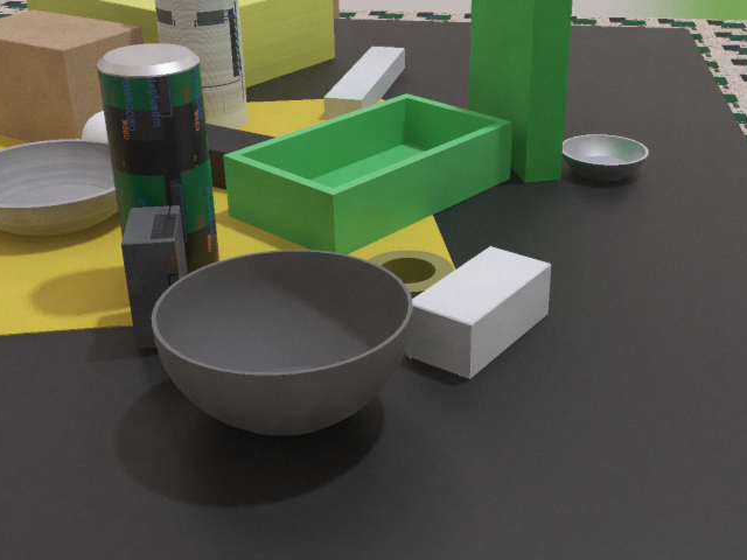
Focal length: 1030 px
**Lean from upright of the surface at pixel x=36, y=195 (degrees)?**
Approx. 90 deg

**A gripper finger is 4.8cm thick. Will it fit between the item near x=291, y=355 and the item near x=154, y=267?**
No

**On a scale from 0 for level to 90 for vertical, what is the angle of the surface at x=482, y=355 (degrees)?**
Approx. 90 deg

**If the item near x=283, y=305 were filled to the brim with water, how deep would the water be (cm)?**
Approx. 5.0cm

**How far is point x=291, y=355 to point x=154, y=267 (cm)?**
Approx. 8.1cm

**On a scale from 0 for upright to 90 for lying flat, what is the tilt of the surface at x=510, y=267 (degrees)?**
Approx. 90 deg

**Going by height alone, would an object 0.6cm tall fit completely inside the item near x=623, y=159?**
Yes

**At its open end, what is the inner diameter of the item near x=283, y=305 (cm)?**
Approx. 11.2cm

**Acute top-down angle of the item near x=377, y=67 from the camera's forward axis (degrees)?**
Approx. 14 deg

